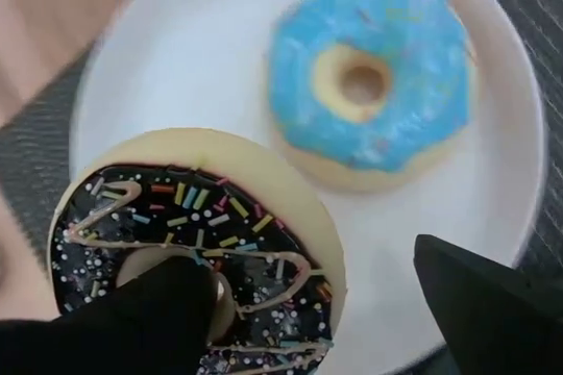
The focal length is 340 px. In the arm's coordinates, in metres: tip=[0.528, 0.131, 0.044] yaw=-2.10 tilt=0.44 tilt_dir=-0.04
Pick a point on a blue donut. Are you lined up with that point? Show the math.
Blue donut: pixel (407, 31)
Where the gripper would land: (320, 247)
Gap right in the image ≈ 0.029 m
Gap up in the image ≈ 0.075 m
Image right, in the arm's axes = (cos(yaw), sin(yaw)) = (cos(-2.10), sin(-2.10)) = (-0.505, -0.863)
Image up, in the arm's axes = (-sin(yaw), cos(yaw)) = (0.863, -0.505)
Move = gap right × image right + gap up × image up = 0.029 × (-0.505, -0.863) + 0.075 × (0.863, -0.505) = (0.050, -0.063) m
Goal = tip + move = (0.528, 0.131) + (0.050, -0.063) = (0.578, 0.068) m
Distance to move = √(0.050² + (-0.063)²) = 0.080 m
Lined up (within 0.02 m)? 0.080 ≥ 0.02, so no
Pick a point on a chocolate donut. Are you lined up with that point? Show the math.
Chocolate donut: pixel (145, 207)
Where the gripper would land: (320, 247)
Gap right in the image ≈ -0.035 m
Gap up in the image ≈ 0.013 m
Image right, in the arm's axes = (cos(yaw), sin(yaw)) = (cos(-2.10), sin(-2.10)) = (-0.505, -0.863)
Image up, in the arm's axes = (-sin(yaw), cos(yaw)) = (0.863, -0.505)
Move = gap right × image right + gap up × image up = -0.035 × (-0.505, -0.863) + 0.013 × (0.863, -0.505) = (0.029, 0.024) m
Goal = tip + move = (0.528, 0.131) + (0.029, 0.024) = (0.557, 0.155) m
Distance to move = √(0.029² + 0.024²) = 0.038 m
Lined up (within 0.02 m)? 0.038 ≥ 0.02, so no
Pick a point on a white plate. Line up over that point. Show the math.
White plate: pixel (175, 73)
Where the gripper would land: (320, 247)
Gap right in the image ≈ -0.075 m
Gap up in the image ≈ 0.075 m
Image right, in the arm's axes = (cos(yaw), sin(yaw)) = (cos(-2.10), sin(-2.10)) = (-0.505, -0.863)
Image up, in the arm's axes = (-sin(yaw), cos(yaw)) = (0.863, -0.505)
Move = gap right × image right + gap up × image up = -0.075 × (-0.505, -0.863) + 0.075 × (0.863, -0.505) = (0.103, 0.027) m
Goal = tip + move = (0.528, 0.131) + (0.103, 0.027) = (0.631, 0.158) m
Distance to move = √(0.103² + 0.027²) = 0.106 m
Lined up to begin with (within 0.02 m)? 0.106 ≥ 0.02, so no
